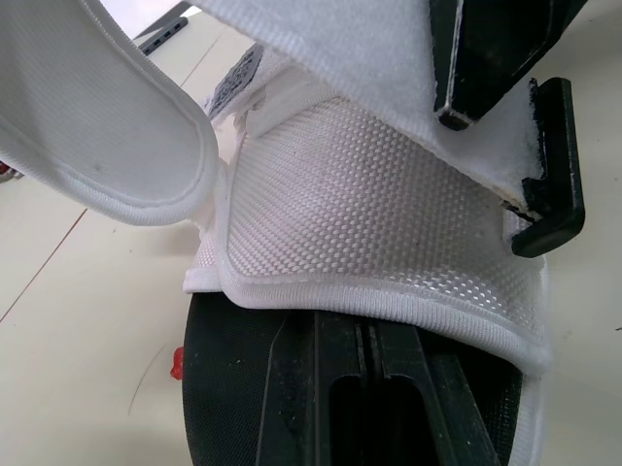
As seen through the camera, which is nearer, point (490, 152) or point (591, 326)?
point (490, 152)

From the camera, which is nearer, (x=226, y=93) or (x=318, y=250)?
(x=318, y=250)

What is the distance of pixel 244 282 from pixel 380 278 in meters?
0.032

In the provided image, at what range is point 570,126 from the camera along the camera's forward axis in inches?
2.75

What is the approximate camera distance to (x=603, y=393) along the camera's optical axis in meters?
0.080

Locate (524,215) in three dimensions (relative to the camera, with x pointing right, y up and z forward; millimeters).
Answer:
(41, 4, 72)

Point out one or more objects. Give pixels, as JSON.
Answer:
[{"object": "black sole", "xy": [224, 388]}]

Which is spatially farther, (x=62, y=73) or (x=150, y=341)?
(x=150, y=341)

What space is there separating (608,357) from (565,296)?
17 mm

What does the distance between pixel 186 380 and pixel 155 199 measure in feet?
0.183

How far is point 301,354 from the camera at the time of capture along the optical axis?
0.209 ft

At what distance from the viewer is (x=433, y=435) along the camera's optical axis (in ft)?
0.174

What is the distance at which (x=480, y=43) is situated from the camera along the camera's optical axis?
5.5 cm

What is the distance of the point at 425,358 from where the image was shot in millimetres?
61

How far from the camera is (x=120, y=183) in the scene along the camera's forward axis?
0.092 m

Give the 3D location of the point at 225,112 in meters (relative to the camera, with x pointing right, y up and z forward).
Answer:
(-0.026, 0.037, 0.115)

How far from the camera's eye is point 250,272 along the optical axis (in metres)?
0.085

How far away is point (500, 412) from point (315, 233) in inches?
2.07
